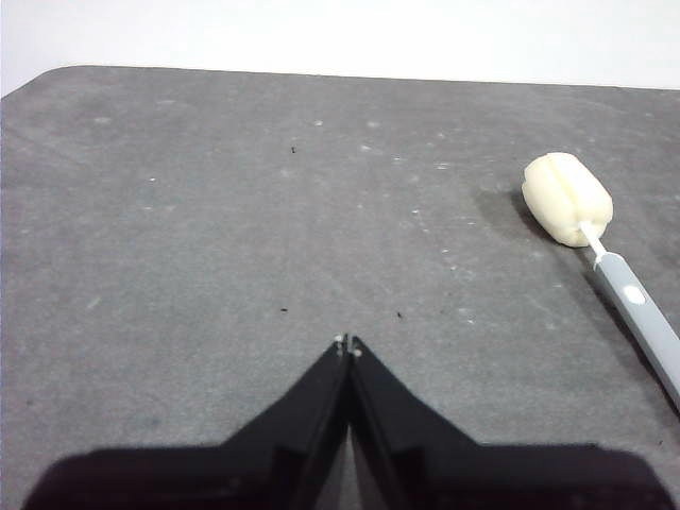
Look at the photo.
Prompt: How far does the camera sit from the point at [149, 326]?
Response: Approx. 10.9 inches

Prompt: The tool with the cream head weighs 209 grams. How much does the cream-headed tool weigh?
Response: It weighs 209 grams.

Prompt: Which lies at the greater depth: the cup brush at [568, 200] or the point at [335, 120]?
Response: The point at [335, 120]

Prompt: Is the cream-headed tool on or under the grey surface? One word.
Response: On

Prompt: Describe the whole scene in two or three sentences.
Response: A mostly bare, dark grey surface with light scuffs and small specks fills the view, with a white background beyond its far edge. On the right lies a tool with a rounded cream head and a grey handle that runs out of the frame. The dark fingers of a gripper come in from the bottom edge.

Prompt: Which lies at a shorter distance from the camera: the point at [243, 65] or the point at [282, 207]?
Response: The point at [282, 207]

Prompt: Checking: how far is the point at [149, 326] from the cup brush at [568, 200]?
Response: Approx. 11.9 inches

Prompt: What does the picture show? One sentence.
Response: A dark gripper reaches over a worn grey surface, with a cream sponge-like head on a grey handle lying at the right.

